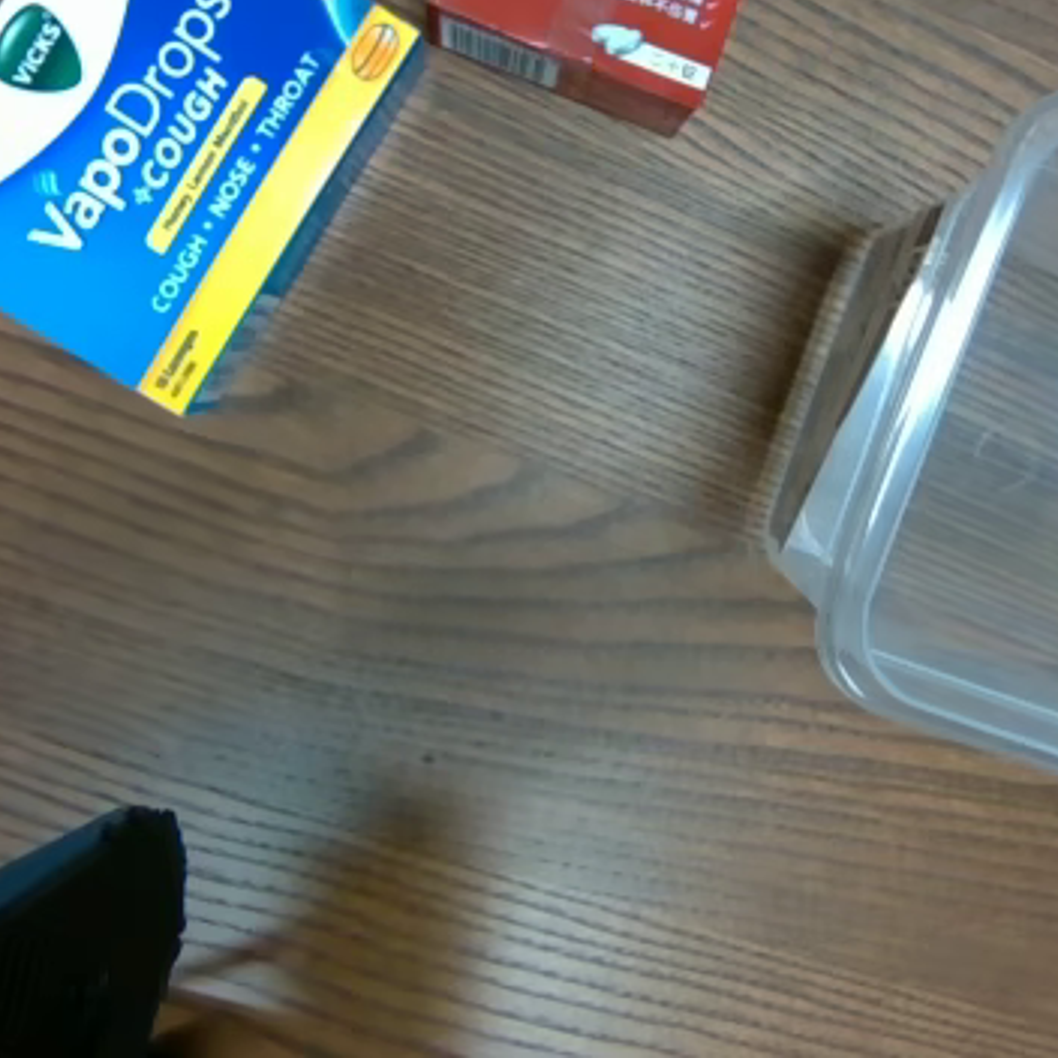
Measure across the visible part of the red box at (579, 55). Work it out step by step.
True size: about 6.7 cm
Edge pixels: (467, 55), (719, 55)
Size in the image = 719 - 467 = 252 px
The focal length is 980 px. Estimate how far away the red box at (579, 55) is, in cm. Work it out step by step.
Distance from the camera = focal length * true size / size in the image = 980 * 6.7 / 252 = 26.1 cm
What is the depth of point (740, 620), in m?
0.298
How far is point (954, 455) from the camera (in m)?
0.299
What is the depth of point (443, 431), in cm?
27.6
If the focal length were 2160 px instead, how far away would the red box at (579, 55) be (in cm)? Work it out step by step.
Distance from the camera = focal length * true size / size in the image = 2160 * 6.7 / 252 = 57.4 cm
